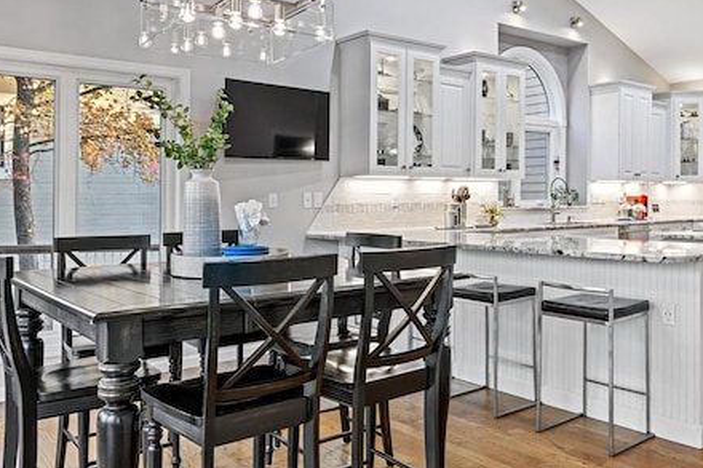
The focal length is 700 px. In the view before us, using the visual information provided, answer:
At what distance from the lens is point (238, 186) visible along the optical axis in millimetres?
5134

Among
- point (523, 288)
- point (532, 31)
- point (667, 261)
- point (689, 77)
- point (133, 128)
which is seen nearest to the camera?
point (667, 261)

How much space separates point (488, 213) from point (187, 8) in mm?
3971

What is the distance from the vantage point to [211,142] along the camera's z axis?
9.19 feet

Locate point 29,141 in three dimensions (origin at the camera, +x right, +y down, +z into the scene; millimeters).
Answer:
(-1958, -571, 4384)

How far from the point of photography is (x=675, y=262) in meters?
3.27

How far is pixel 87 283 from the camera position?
2.75 m

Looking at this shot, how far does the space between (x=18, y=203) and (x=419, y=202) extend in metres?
3.23

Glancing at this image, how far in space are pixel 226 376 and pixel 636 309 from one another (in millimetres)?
2077

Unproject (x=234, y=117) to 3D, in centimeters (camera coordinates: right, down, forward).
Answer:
(-83, -84, 502)

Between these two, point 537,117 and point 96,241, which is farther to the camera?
point 537,117

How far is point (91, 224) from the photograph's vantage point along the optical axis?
15.1 feet

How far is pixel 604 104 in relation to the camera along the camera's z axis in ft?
25.3

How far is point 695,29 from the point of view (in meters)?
7.63

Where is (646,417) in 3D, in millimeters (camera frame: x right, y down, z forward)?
(1493, 929, 3492)

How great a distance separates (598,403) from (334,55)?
3.39 metres

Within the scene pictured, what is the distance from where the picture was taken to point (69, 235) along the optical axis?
4487 mm

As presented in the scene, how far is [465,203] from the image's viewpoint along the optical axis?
6.32 metres

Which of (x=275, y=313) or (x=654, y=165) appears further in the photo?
(x=654, y=165)

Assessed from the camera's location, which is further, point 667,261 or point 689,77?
point 689,77

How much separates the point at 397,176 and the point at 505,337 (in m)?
1.98

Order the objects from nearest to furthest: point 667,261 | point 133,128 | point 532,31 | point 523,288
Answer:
point 667,261
point 523,288
point 133,128
point 532,31

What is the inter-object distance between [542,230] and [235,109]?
2.93 meters
